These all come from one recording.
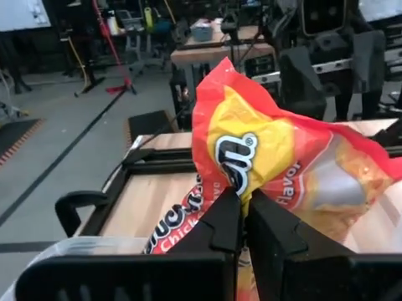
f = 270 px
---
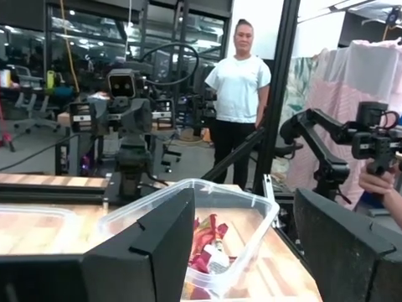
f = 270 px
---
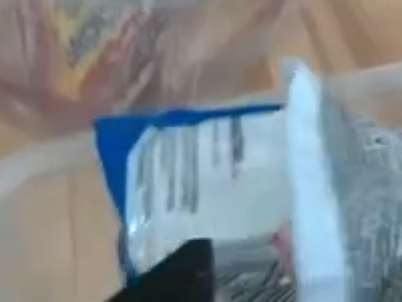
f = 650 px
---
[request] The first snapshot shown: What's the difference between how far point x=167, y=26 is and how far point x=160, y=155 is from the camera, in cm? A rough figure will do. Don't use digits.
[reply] Three hundred eighty centimetres.
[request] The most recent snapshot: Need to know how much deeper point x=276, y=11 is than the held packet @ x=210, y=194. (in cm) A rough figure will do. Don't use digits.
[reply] Thirty centimetres.
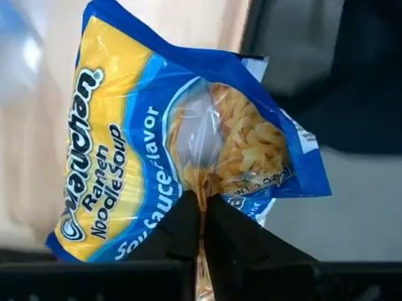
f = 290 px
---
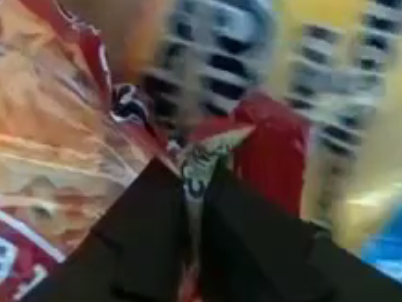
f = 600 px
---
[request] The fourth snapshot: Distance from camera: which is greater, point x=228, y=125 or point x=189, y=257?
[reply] Point x=228, y=125.
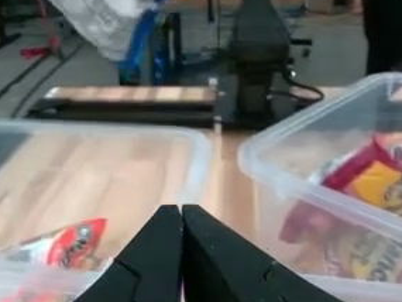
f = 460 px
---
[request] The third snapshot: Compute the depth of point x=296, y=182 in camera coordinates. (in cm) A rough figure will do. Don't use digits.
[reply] Ten centimetres.
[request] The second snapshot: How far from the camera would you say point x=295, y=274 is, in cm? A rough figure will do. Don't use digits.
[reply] Fifty-three centimetres.
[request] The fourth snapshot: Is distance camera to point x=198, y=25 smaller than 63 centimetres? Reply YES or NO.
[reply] YES.
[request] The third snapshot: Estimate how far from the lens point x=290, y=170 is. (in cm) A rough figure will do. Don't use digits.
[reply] Eleven centimetres.
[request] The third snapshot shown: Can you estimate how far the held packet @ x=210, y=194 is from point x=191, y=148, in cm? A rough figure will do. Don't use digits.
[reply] One centimetre.
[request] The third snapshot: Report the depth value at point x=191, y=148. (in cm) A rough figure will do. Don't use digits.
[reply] Twelve centimetres.
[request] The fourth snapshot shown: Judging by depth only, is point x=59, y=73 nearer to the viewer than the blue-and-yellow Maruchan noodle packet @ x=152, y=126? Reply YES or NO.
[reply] NO.
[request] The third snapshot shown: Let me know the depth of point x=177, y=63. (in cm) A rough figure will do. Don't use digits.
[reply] Thirty-one centimetres.
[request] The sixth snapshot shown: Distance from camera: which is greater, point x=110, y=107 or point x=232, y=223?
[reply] Point x=110, y=107.
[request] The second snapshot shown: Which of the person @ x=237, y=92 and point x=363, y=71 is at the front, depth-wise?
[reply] The person @ x=237, y=92.
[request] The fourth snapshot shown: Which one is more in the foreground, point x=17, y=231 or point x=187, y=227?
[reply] Point x=187, y=227.
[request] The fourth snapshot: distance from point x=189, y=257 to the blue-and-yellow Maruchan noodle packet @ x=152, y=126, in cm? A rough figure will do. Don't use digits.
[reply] Eight centimetres.
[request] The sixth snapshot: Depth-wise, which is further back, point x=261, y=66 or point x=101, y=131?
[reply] Point x=261, y=66.
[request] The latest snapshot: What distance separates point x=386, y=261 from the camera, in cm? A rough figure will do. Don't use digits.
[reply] Twenty-nine centimetres.
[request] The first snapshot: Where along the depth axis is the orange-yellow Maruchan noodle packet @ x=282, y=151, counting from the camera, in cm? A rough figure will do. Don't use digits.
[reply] Ten centimetres.
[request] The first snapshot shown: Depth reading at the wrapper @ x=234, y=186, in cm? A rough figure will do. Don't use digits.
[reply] Ten centimetres.
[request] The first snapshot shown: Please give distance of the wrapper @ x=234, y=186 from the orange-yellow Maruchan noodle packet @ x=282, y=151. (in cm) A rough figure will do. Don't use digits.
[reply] Two centimetres.
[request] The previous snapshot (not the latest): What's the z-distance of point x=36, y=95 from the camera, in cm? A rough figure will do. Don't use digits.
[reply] Ten centimetres.
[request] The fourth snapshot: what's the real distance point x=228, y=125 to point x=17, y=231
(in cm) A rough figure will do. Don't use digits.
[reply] Thirty centimetres.
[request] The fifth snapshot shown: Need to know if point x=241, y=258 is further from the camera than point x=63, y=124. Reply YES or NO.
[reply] NO.
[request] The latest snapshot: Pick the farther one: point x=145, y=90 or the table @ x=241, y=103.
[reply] Point x=145, y=90.
